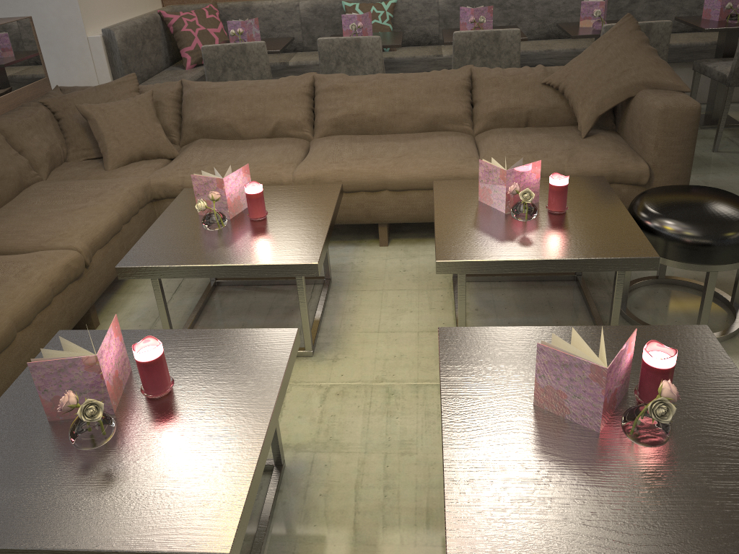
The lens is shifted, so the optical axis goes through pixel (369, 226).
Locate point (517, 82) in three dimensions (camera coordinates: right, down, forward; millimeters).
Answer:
(704, -688, 3044)

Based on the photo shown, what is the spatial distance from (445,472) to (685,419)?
50 cm

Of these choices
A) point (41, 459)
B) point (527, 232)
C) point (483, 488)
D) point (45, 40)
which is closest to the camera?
point (483, 488)

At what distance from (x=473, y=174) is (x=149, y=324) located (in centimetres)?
145

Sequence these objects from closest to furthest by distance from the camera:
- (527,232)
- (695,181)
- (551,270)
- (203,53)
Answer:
(551,270) < (527,232) < (695,181) < (203,53)

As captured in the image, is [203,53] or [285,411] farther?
[203,53]

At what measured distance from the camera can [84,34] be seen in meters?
3.95

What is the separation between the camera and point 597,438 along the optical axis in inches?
49.2

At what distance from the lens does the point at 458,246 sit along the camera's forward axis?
79.2 inches

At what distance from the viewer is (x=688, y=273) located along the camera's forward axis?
256cm

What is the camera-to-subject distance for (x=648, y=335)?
5.04ft

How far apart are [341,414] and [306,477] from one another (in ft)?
0.83

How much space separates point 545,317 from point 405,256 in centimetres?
72

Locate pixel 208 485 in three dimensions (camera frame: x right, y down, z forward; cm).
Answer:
(-30, 49, 121)

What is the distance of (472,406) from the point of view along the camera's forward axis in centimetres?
135

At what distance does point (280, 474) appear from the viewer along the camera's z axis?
5.65 feet

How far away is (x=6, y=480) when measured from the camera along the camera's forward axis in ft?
4.10

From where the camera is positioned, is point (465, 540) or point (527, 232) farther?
point (527, 232)

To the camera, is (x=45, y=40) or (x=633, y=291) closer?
(x=633, y=291)

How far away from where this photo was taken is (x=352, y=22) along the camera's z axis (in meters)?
4.17

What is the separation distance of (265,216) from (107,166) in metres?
1.06

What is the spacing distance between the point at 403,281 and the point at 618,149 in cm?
109

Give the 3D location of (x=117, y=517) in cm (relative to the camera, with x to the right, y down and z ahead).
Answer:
(-46, 53, 115)
